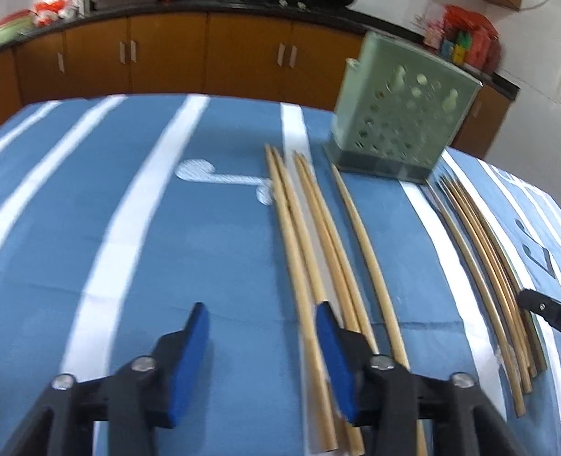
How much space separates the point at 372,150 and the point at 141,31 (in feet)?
4.28

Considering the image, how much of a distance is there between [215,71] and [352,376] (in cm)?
140.4

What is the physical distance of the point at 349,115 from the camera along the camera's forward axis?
24.9 cm

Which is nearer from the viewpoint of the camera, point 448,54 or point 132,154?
point 132,154

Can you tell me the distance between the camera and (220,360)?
0.433 ft

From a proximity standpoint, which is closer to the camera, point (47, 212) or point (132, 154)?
point (47, 212)

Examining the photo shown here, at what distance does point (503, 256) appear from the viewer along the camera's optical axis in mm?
233

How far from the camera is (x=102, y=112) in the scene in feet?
0.99

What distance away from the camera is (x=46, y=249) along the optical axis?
0.15 meters

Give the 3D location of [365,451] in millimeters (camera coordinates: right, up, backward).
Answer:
(45, -111, -105)

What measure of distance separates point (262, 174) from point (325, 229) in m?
0.08

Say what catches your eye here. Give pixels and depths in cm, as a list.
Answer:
- green perforated utensil holder (398, 125): 24.9 cm

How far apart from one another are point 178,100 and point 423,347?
397mm

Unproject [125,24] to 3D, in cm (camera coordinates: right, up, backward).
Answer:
(-69.5, 96.4, -91.1)

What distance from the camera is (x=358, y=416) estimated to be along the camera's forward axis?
64 mm

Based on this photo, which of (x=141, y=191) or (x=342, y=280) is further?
(x=141, y=191)

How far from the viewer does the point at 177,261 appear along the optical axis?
0.17m

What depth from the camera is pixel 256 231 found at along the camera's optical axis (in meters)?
0.20
